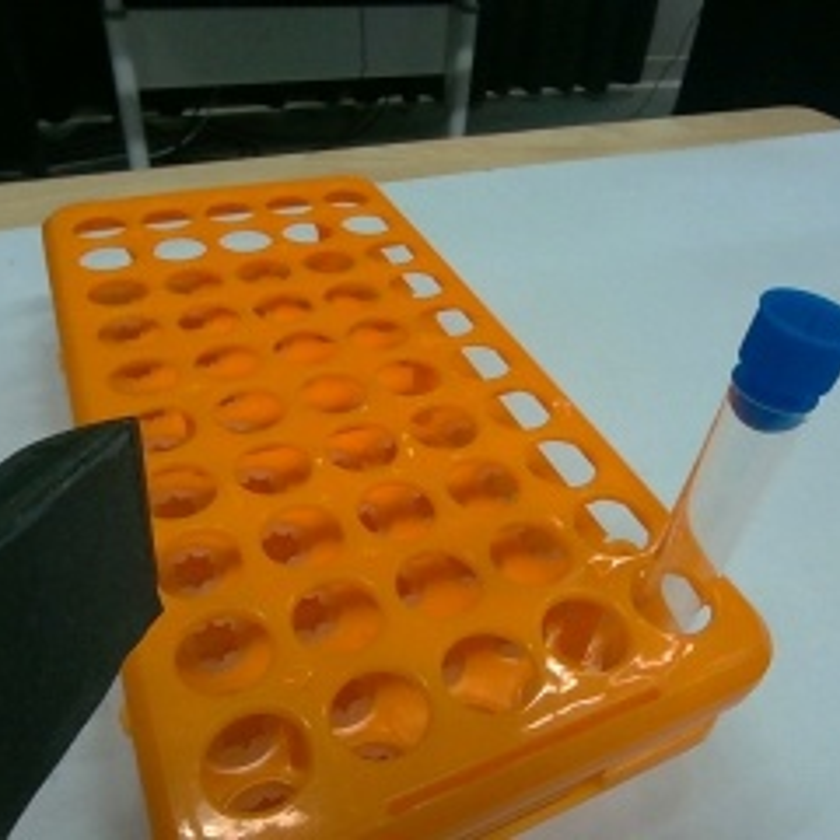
Tell me if the blue cap is wider than 3 cm.
nope
Please determine how far apart the blue cap at (806,334) and the orange rack at (407,673) are. I need it in centimeters.
roughly 9.3 cm
The blue cap — how long is it? I need it in centimeters.
roughly 2.2 cm
